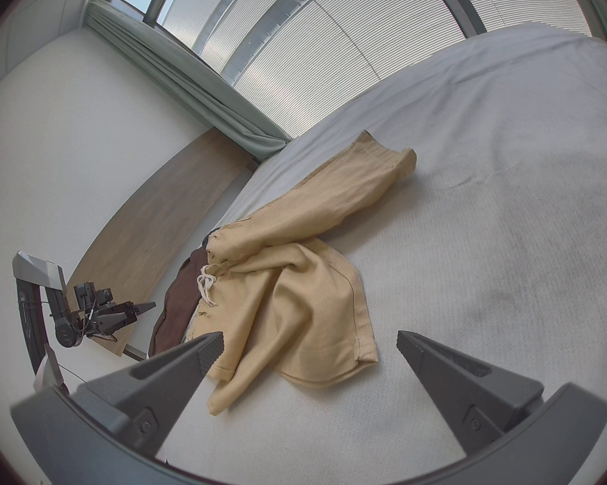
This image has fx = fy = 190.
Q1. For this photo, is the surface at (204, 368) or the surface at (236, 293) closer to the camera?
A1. the surface at (204, 368)

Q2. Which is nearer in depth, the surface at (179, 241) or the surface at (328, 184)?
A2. the surface at (328, 184)

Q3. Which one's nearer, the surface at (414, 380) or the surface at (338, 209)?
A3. the surface at (414, 380)

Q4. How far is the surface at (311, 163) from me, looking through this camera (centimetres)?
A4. 48.1 cm

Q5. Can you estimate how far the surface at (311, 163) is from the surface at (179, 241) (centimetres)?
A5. 81.9 cm

